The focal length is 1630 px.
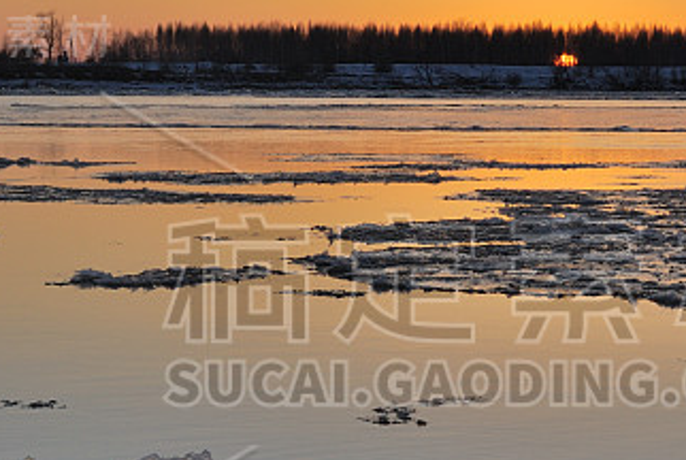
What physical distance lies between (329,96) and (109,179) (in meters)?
35.6

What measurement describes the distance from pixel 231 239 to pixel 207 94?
42.9 metres

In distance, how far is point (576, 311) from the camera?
34.8 ft

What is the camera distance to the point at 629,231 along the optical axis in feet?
49.5

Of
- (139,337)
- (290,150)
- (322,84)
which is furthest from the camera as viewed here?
(322,84)

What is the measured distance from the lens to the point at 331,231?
1503cm

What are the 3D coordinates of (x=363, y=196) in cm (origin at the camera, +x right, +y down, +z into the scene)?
(23, -37, 1864)

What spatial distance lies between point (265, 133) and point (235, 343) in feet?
76.9

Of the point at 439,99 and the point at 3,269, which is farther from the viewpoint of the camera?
the point at 439,99

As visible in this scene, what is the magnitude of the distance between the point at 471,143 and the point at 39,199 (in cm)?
1353

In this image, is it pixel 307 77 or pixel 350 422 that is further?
pixel 307 77

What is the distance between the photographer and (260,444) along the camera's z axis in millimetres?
7140

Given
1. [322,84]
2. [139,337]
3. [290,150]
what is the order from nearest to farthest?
[139,337], [290,150], [322,84]

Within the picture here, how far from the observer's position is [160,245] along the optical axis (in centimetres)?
1406

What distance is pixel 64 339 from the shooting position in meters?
9.50

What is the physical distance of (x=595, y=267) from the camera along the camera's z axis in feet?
41.5

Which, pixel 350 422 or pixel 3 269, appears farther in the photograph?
pixel 3 269

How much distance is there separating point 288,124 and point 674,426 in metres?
29.2

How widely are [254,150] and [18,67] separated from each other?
182 feet

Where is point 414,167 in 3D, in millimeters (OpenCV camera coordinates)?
(1020, -894, 23262)

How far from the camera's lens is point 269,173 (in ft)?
71.2

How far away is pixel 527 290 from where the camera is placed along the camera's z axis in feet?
37.8

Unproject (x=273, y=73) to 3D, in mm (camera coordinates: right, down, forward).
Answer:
(-3259, -7448, 78742)
